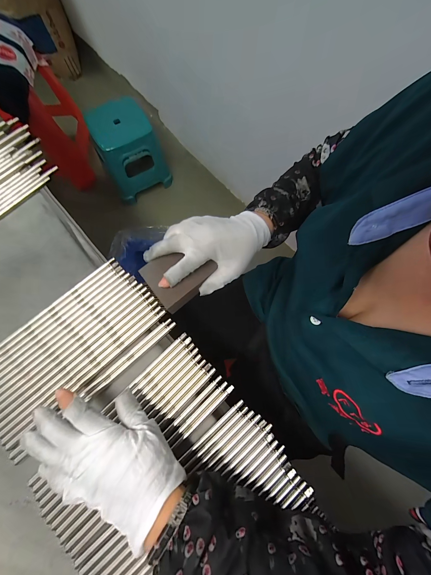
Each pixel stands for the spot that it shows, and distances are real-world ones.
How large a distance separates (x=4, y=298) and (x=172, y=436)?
283 millimetres

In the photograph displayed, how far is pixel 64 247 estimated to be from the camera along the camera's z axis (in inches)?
13.02

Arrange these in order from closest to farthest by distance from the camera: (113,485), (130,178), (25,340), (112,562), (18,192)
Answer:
(113,485)
(112,562)
(25,340)
(18,192)
(130,178)

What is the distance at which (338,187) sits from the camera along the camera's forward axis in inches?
10.93

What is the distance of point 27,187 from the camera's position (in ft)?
1.160

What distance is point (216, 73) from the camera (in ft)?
3.271

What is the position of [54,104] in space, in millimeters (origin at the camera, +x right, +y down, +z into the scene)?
(-836, -949, 1218)

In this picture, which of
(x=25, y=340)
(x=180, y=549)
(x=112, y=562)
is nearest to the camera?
(x=180, y=549)

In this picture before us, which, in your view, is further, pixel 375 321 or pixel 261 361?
pixel 261 361

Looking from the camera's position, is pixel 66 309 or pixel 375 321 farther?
pixel 66 309

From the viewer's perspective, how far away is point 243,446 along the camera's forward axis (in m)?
0.261

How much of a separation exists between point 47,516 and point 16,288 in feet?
0.866

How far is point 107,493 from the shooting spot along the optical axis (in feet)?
0.667

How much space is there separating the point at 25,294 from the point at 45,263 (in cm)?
4.8

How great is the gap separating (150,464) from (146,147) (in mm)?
1145

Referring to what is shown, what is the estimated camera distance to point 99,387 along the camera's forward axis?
0.909ft

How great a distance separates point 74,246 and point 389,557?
1.463 feet

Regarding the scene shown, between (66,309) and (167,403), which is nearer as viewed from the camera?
(167,403)

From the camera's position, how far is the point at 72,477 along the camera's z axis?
8.53 inches

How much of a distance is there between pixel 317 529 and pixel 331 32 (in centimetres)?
99.2

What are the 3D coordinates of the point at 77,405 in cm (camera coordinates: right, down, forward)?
(-13.4, 11.5, 22.7)

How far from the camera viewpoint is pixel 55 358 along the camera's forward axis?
0.935ft

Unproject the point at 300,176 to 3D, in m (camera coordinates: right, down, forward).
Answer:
(0.121, -0.158, 0.333)
